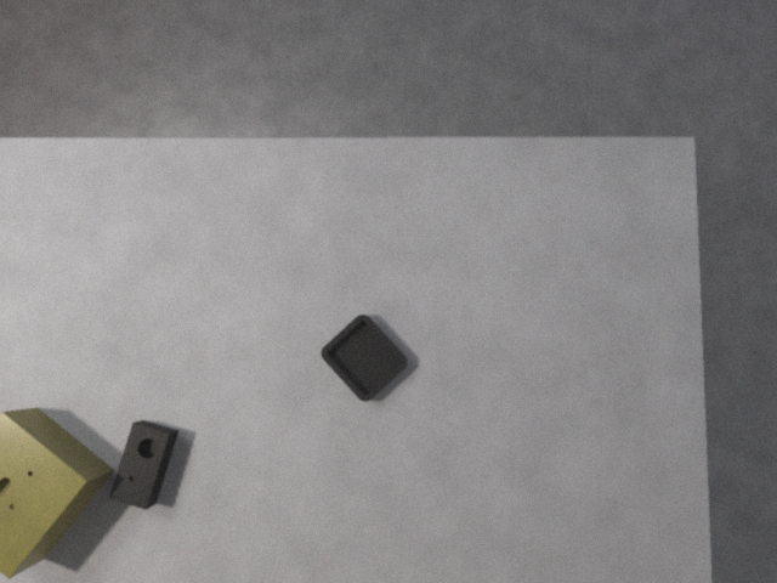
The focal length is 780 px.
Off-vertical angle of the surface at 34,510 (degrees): 90
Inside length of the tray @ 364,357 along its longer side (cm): 6.2
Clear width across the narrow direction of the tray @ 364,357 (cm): 5.4
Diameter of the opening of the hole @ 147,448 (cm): 2.0
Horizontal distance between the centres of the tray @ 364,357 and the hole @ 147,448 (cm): 24.2
